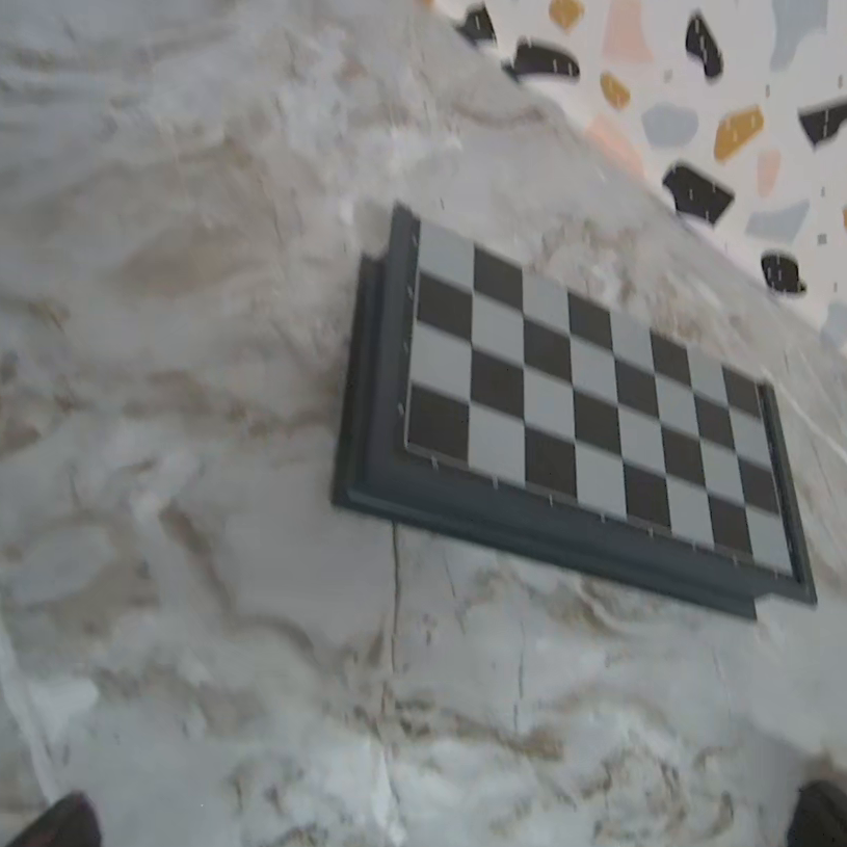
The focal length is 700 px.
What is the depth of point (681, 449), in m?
0.339
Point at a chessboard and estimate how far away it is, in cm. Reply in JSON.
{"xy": [548, 433], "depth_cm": 29.8}
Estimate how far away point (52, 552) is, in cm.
21.9
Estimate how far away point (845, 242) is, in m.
0.533
